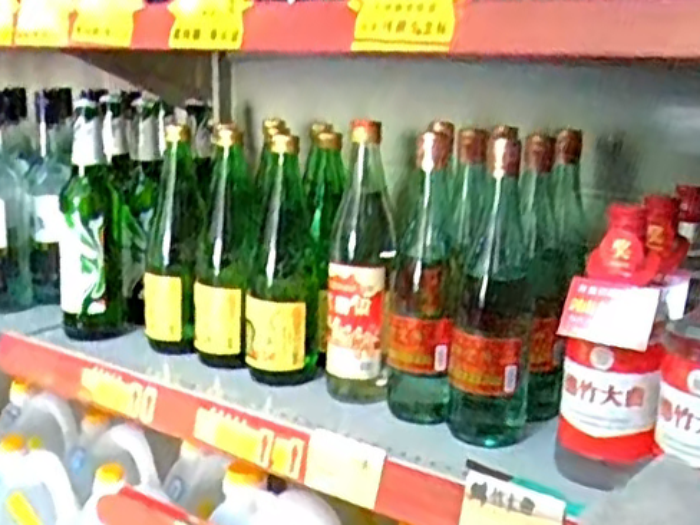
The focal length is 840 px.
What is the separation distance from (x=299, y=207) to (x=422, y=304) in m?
0.166

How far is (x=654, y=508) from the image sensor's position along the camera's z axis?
0.575m

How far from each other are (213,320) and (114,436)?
0.927 ft

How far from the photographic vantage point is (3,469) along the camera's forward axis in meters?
1.062

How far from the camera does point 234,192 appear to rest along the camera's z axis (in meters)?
0.884

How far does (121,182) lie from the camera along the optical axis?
103.0 cm

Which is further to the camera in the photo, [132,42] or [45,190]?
[45,190]

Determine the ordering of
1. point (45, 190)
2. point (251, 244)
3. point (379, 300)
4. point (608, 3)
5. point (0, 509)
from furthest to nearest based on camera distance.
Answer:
1. point (45, 190)
2. point (0, 509)
3. point (251, 244)
4. point (379, 300)
5. point (608, 3)

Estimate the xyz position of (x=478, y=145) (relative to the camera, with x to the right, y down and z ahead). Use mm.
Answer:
(123, -112, 795)

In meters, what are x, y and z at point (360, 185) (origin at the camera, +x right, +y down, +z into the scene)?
(0.010, -0.073, 0.791)

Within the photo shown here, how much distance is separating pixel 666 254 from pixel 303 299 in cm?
36.3

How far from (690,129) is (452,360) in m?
0.500

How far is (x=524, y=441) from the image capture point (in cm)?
74.3

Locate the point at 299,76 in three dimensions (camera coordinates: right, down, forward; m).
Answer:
(-0.067, -0.244, 1.103)

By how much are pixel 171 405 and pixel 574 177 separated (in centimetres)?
44.9

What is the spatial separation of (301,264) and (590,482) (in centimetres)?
35.8

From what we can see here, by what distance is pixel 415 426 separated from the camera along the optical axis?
30.26 inches

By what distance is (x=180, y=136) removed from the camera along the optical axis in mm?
906

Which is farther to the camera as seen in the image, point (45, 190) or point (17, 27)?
point (45, 190)

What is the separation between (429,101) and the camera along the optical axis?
3.320 feet

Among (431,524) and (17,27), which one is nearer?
(431,524)

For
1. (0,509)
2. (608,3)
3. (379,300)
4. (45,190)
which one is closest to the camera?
(608,3)

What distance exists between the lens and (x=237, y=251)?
88.8 centimetres
